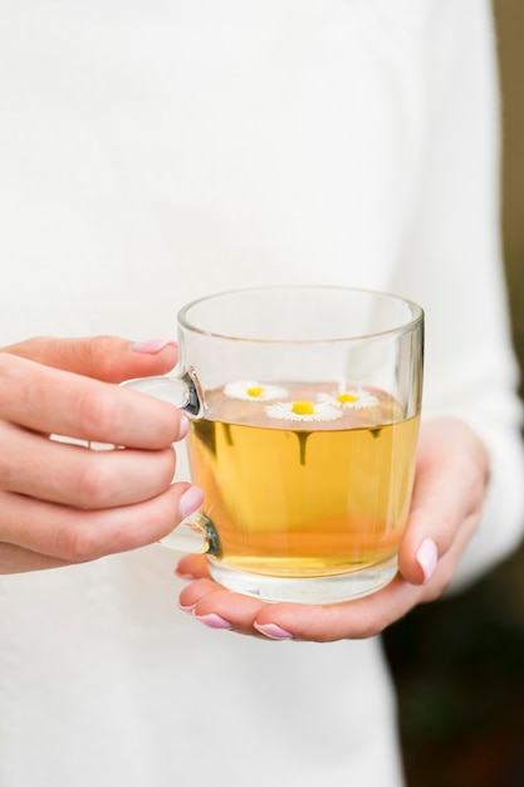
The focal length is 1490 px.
Is it the case that point (348, 242) is closer to the camera than the cup base? Reply YES or NO.
NO.

Camera-wise, point (272, 122) or the yellow tea, which is closer?
The yellow tea.

Say which is more distant from the camera: the glass mug or point (52, 601).
Point (52, 601).

